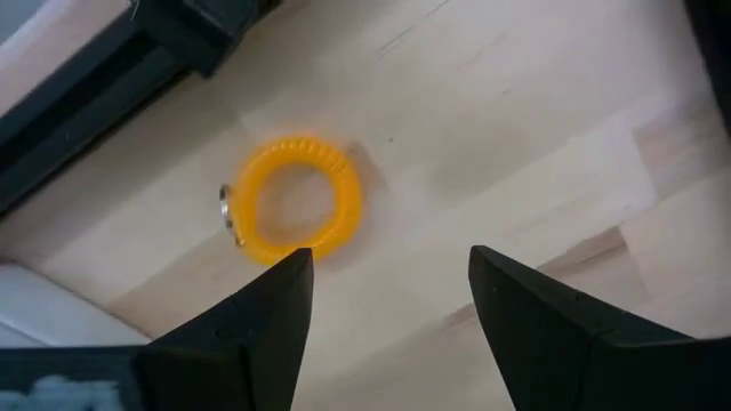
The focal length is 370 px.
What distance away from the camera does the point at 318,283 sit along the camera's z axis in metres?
0.161

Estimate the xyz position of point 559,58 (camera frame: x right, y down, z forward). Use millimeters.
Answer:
(68, -50, 128)

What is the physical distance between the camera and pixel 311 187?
0.144m

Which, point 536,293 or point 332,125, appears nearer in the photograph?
point 536,293

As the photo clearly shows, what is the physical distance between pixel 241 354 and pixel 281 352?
20 mm

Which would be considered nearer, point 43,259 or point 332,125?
point 332,125

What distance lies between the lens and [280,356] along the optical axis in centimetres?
7.4

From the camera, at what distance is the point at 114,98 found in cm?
11.7

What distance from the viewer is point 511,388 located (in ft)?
0.278

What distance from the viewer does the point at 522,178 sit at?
0.143 metres

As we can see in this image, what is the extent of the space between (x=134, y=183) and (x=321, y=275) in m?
0.083

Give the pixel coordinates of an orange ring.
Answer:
(294,215)

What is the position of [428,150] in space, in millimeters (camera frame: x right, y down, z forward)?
(24, -20, 140)

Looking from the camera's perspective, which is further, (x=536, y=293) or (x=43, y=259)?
(x=43, y=259)

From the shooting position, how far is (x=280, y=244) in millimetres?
150

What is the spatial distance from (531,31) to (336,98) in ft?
0.231

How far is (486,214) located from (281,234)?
8.2 centimetres

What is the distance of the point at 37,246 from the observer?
0.509 feet
